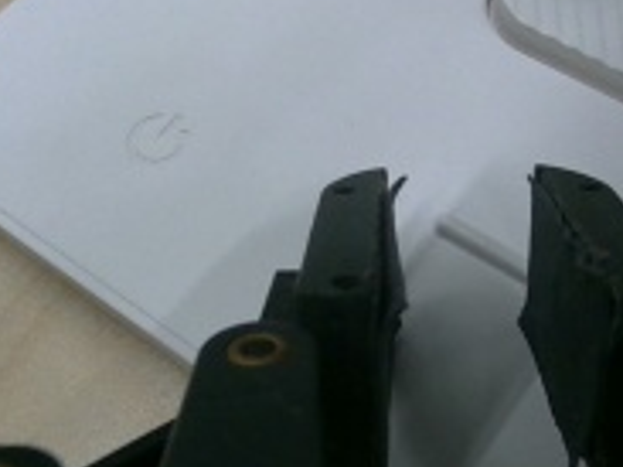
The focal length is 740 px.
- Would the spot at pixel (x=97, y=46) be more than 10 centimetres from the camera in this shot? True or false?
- True.
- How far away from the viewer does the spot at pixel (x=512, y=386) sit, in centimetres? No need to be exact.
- That's 10 centimetres.
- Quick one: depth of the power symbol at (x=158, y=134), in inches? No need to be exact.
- Its depth is about 5 inches.
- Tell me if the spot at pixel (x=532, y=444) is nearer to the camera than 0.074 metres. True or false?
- False.
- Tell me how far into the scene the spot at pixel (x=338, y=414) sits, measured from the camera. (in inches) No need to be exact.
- That's 3 inches.
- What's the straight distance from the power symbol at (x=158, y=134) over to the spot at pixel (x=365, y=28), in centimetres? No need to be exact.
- It comes to 4 centimetres.
